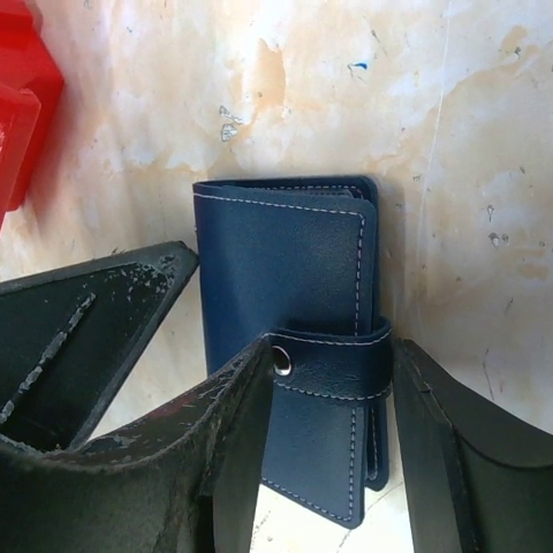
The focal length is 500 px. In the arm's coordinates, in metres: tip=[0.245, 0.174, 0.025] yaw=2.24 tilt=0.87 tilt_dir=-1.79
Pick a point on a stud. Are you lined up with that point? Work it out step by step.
Stud: pixel (282, 364)
Where the gripper would land if it went straight down: (335, 348)
Gap right in the picture ~ -0.015 m
Gap up in the picture ~ -0.006 m
Picture right, in the arm's axes = (cos(yaw), sin(yaw)) = (cos(2.24), sin(2.24)) = (-0.620, 0.784)
Picture up, in the arm's axes = (-sin(yaw), cos(yaw)) = (-0.784, -0.620)
Move = gap right * picture right + gap up * picture up = -0.015 * (-0.620, 0.784) + (-0.006) * (-0.784, -0.620) = (0.014, -0.008) m
Target = tip + move = (0.245, 0.174) + (0.014, -0.008) = (0.259, 0.166) m
Length of the move = sqrt(0.014**2 + (-0.008)**2) = 0.016 m
Lined up (within 0.02 m)? 0.016 < 0.02, so yes
